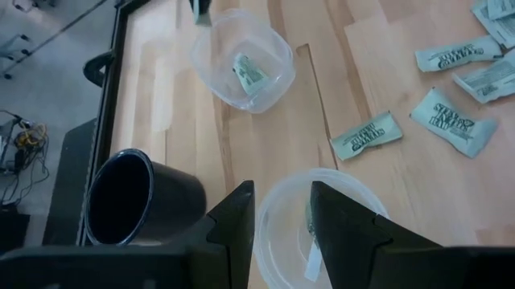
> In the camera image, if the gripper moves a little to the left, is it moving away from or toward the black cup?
Toward.
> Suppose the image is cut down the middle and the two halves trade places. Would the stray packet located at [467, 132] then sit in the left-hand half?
Yes.
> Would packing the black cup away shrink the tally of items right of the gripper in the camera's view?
No.
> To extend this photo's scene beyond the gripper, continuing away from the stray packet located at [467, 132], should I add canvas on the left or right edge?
Left.
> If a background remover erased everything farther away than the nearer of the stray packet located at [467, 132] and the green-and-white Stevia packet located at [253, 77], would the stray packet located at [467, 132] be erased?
No.
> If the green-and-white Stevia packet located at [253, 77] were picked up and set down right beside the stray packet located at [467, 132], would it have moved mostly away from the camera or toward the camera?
Toward the camera.
